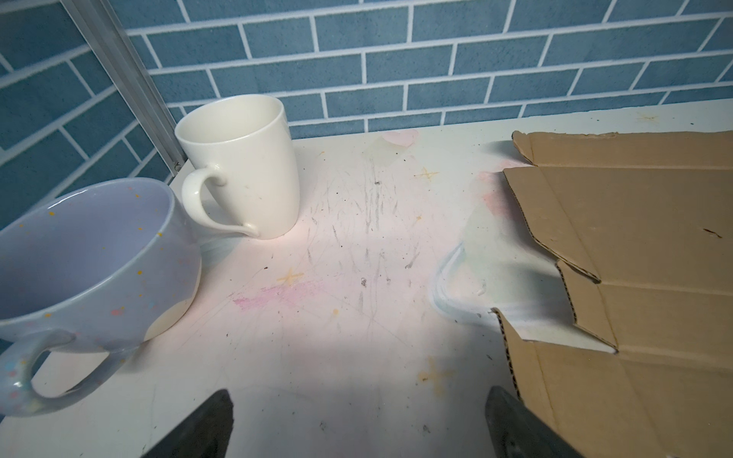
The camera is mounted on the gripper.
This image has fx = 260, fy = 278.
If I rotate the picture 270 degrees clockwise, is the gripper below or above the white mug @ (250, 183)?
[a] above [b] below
a
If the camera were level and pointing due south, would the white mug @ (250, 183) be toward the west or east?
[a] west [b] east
b
